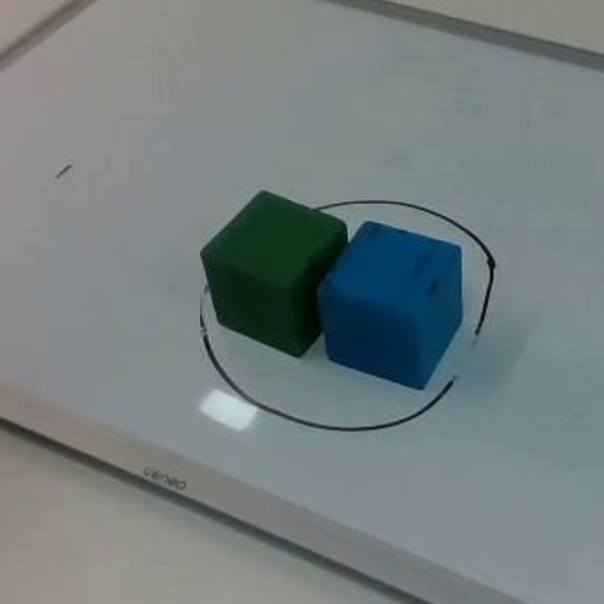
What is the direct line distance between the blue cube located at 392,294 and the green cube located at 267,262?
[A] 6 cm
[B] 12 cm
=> [A] 6 cm
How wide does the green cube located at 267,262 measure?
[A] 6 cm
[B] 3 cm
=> [A] 6 cm
